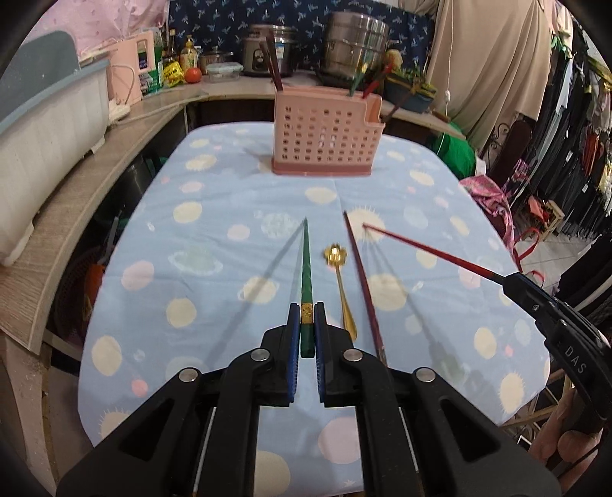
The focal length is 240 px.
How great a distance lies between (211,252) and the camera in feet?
0.89

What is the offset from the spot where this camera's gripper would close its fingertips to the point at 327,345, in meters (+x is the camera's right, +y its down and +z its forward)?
(0.008, 0.001, -0.049)

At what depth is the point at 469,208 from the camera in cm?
41.7

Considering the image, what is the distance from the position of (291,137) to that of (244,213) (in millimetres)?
143

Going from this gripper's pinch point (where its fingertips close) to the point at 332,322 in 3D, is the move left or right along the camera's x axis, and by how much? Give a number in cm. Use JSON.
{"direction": "right", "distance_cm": 2.7}

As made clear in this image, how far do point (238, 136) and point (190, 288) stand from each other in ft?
1.26

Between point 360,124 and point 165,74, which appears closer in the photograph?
point 360,124

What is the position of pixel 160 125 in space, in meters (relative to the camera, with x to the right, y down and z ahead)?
(-0.316, -0.265, 0.388)

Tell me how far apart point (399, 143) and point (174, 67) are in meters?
0.99

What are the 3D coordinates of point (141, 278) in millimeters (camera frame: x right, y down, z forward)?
(-199, 37, 231)

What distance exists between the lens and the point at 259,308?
23.5 centimetres

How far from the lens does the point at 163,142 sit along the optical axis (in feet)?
2.01

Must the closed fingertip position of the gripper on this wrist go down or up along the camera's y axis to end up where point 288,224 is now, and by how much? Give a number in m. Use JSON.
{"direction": "up", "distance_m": 0.066}

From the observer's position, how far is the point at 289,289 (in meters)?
0.25

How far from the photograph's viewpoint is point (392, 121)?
0.84 metres

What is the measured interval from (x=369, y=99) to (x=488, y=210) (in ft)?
3.31

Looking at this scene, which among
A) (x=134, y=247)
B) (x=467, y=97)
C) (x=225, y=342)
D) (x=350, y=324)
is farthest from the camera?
(x=467, y=97)

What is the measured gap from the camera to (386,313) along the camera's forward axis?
247 mm

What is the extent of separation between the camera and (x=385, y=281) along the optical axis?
0.27 m

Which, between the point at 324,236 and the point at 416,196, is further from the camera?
the point at 416,196

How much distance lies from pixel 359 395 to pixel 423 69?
1.47m

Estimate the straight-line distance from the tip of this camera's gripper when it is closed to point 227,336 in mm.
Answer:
123

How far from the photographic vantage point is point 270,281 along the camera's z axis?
257 mm

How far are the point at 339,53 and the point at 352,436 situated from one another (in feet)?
3.61

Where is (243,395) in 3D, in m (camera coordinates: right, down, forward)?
(-0.017, 0.041, 0.054)

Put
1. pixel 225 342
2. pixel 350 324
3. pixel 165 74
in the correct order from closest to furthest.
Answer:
pixel 225 342 < pixel 350 324 < pixel 165 74
